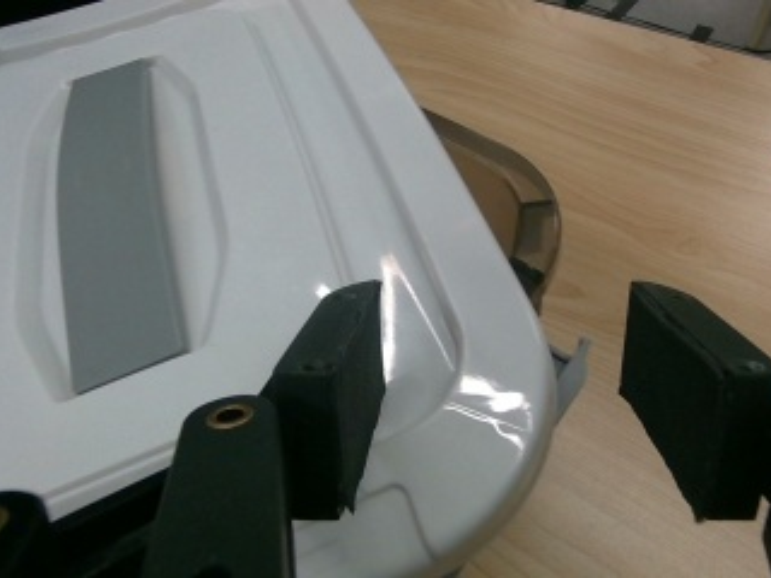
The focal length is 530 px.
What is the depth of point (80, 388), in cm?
12.0
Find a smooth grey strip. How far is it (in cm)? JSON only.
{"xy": [116, 278], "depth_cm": 14.4}
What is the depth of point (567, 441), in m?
0.236
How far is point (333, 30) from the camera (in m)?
0.195
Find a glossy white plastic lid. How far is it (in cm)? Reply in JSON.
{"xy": [314, 198], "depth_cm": 15.8}
